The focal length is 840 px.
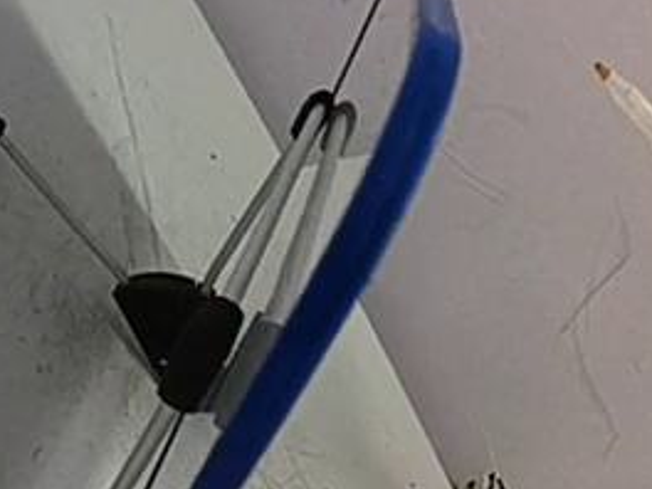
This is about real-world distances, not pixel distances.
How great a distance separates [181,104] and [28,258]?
0.797 feet

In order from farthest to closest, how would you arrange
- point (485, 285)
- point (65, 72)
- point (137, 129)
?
point (485, 285)
point (137, 129)
point (65, 72)

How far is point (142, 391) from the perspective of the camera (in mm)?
361

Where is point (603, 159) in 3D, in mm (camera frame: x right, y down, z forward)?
(229, -66, 665)

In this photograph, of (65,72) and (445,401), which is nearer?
(65,72)

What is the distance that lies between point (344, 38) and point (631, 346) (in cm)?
35.5

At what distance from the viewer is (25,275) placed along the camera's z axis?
0.321m

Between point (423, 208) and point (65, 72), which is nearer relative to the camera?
point (65, 72)

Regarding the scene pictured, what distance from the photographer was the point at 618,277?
677 millimetres

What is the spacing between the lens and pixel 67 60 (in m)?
0.435

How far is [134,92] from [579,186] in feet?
1.227

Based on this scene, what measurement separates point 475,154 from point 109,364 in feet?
1.379

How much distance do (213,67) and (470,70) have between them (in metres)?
0.210

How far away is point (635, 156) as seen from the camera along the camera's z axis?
658mm

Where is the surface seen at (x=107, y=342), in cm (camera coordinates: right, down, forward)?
(-9.3, 4.3, 35.2)

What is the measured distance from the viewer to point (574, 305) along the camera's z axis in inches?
27.12

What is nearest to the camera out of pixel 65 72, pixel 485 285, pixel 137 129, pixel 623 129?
pixel 65 72

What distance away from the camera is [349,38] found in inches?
27.31

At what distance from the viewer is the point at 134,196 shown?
1.421 feet

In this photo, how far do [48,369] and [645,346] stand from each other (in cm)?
53.3

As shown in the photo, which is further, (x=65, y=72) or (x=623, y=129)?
(x=623, y=129)

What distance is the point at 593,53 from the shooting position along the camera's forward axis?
65.3 centimetres

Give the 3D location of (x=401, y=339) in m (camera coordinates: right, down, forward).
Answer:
(0.066, 0.081, 0.725)
